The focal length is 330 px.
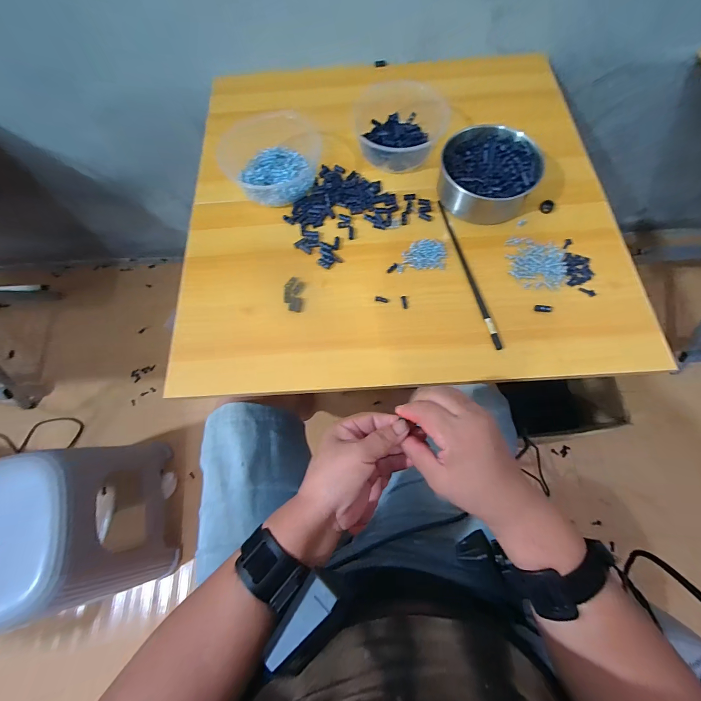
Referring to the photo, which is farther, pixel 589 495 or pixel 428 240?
pixel 589 495

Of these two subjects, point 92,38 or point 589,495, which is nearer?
point 92,38

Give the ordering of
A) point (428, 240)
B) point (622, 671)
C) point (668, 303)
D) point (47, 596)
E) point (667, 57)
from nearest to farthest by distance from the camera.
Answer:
point (622, 671) < point (428, 240) < point (47, 596) < point (667, 57) < point (668, 303)

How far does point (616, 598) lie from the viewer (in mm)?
235

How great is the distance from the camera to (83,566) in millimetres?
553

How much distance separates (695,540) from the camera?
715 millimetres

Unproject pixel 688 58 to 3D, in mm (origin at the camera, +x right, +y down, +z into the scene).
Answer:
(580, -502, 561)

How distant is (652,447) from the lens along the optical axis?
744mm

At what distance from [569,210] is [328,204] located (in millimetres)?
327

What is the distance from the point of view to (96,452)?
0.60 metres

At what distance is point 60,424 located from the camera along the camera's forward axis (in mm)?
861

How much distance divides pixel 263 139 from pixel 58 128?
49.4cm

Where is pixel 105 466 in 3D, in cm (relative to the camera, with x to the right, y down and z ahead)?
(-45.9, 21.8, 61.3)

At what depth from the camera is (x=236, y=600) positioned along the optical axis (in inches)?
9.27

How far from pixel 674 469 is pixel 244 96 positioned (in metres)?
1.15

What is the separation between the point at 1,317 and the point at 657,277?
183.3 cm

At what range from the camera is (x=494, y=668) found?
229 millimetres

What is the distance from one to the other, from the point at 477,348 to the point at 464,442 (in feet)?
0.54

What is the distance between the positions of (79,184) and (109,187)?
135 millimetres

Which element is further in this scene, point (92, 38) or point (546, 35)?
point (92, 38)

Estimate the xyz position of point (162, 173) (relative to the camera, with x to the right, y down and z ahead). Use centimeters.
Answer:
(-46.7, -44.0, 81.4)

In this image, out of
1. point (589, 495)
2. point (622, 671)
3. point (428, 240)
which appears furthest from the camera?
point (589, 495)

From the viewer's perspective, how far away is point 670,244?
922 millimetres
